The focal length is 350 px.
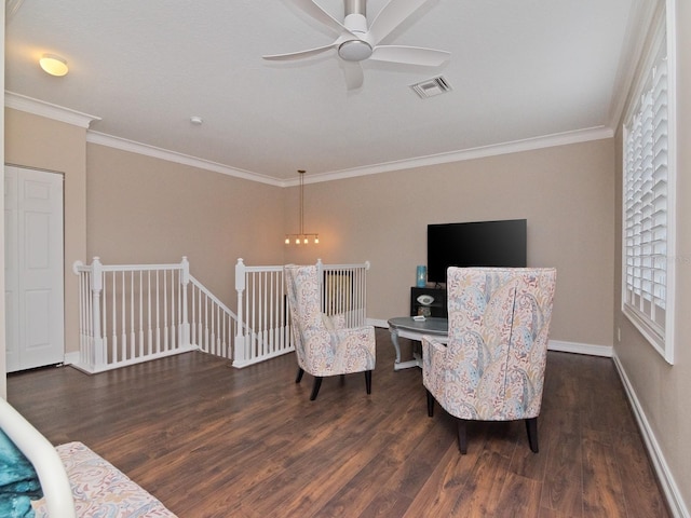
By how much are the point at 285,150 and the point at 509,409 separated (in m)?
4.20

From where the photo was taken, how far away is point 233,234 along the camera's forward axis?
6.07 meters

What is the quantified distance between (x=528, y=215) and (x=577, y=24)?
266cm

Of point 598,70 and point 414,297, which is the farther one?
point 414,297

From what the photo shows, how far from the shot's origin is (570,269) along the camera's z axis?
4328 mm

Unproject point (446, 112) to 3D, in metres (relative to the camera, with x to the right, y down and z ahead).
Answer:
(1.05, -1.53, 3.68)

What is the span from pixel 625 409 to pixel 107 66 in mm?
4878

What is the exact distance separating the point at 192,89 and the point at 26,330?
2.92 metres

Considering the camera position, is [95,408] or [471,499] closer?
[471,499]

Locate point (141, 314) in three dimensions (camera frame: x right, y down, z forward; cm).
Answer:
(-249, 68, 431)

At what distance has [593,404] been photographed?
2850 millimetres

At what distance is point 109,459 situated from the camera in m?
2.06

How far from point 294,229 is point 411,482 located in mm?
5506

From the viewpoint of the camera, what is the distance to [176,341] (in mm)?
4797

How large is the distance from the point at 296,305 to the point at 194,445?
1.24 m

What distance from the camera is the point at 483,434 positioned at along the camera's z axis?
2.38 meters

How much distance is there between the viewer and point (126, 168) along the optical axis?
4.65 m

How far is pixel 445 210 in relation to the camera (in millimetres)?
5207

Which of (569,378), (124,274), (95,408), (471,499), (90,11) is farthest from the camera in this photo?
(124,274)

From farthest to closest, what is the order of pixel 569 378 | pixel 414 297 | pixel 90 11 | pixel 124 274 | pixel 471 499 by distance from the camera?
1. pixel 414 297
2. pixel 124 274
3. pixel 569 378
4. pixel 90 11
5. pixel 471 499

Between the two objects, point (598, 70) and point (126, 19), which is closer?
point (126, 19)

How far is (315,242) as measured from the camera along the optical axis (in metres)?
6.47

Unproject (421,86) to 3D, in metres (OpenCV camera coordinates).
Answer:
(0.67, -1.52, 3.11)
